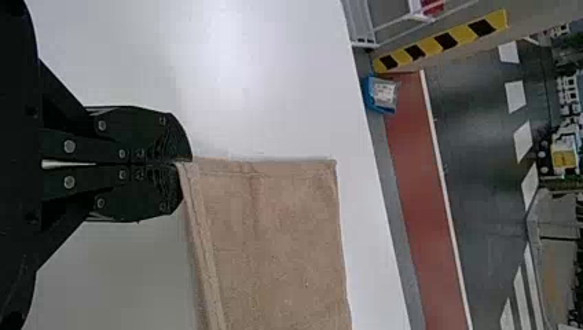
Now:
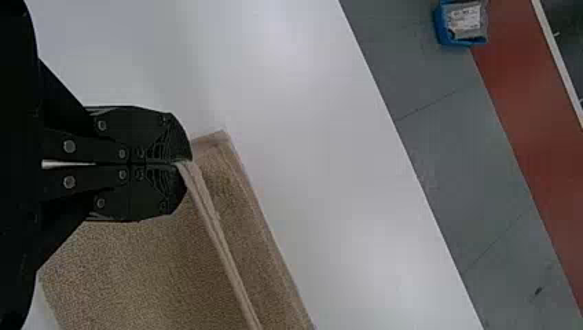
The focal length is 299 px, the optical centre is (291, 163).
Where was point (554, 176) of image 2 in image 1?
[424, 227]
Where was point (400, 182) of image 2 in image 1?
[376, 204]
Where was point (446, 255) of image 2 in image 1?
[394, 259]
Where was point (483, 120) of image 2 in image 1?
[384, 173]
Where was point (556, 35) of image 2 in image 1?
[435, 120]
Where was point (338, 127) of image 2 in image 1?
[349, 158]
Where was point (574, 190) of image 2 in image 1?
[434, 239]
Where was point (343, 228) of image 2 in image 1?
[344, 230]
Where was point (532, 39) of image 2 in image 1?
[421, 119]
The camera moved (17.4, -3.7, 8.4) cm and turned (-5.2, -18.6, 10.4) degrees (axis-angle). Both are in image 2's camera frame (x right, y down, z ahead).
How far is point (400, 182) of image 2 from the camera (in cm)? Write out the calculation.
Same point in image 1: (376, 204)
Lens distortion: small
Without the rotation = (376, 204) rotated by (5.2, 18.6, -10.4) degrees = (500, 153)
Shift in x = 500 − 400 = 100 px
Pixels from centre = 500 − 291 = 209 px
Depth = (focal length × move right − pixels from centre × move ahead) ÷ shift = (299 × 17.4 − 209 × 8.4) ÷ 100 = (5202.6 − 1755.6) ÷ 100 = 3447 ÷ 100 = 34.5 cm
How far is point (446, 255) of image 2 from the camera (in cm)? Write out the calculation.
Same point in image 1: (394, 259)
Lens distortion: small
Without the rotation = (394, 259) rotated by (5.2, 18.6, -10.4) degrees = (534, 212)
Shift in x = 534 − 446 = 88 px
Pixels from centre = 534 − 291 = 243 px
Depth = (focal length × move right − pixels from centre × move ahead) ÷ shift = (299 × 17.4 − 243 × 8.4) ÷ 88 = (5202.6 − 2041.2) ÷ 88 = 3161.4 ÷ 88 = 35.9 cm
